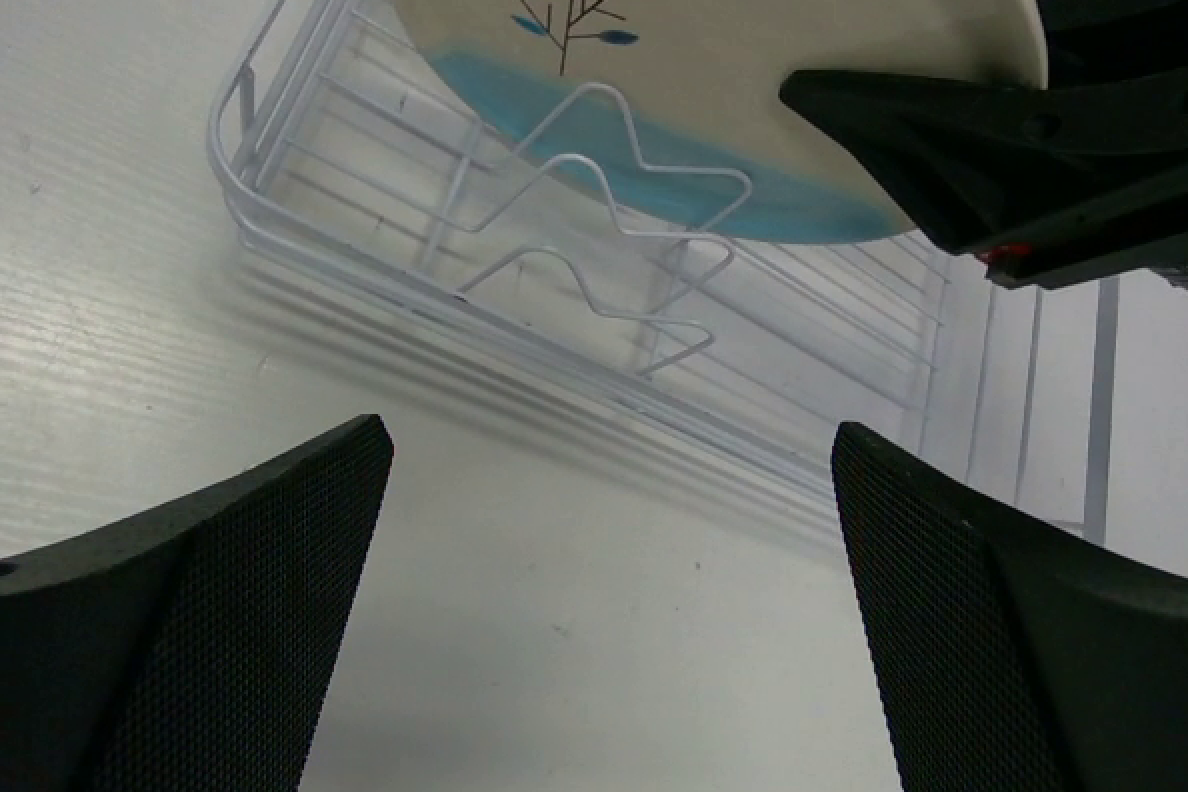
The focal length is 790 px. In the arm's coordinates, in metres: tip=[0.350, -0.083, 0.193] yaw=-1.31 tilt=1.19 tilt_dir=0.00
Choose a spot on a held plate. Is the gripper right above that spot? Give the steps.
Held plate: pixel (701, 15)
Where the gripper would land: (362, 474)
Offset right in the image ≈ 0.042 m
Offset up in the image ≈ 0.122 m
Image right, in the arm's axes = (cos(yaw), sin(yaw)) = (cos(-1.31), sin(-1.31)) = (0.258, -0.966)
Image up, in the arm's axes = (-sin(yaw), cos(yaw)) = (0.966, 0.258)
Move = offset right · image right + offset up · image up = 0.042 · (0.258, -0.966) + 0.122 · (0.966, 0.258) = (0.129, -0.009) m
Goal = tip + move = (0.350, -0.083) + (0.129, -0.009) = (0.479, -0.092) m
Length of the move = √(0.129² + (-0.009)²) = 0.129 m
Lined up (within 0.02 m)? 0.129 ≥ 0.02, so no
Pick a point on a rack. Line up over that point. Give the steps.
Rack: pixel (581, 255)
Where the gripper would land: (362, 474)
Offset right in the image ≈ 0.088 m
Offset up in the image ≈ 0.105 m
Image right, in the arm's axes = (cos(yaw), sin(yaw)) = (cos(-1.31), sin(-1.31)) = (0.258, -0.966)
Image up, in the arm's axes = (-sin(yaw), cos(yaw)) = (0.966, 0.258)
Move = offset right · image right + offset up · image up = 0.088 · (0.258, -0.966) + 0.105 · (0.966, 0.258) = (0.124, -0.058) m
Goal = tip + move = (0.350, -0.083) + (0.124, -0.058) = (0.474, -0.141) m
Length of the move = √(0.124² + (-0.058)²) = 0.137 m
Lined up before moving (within 0.02 m)? 0.137 ≥ 0.02, so no
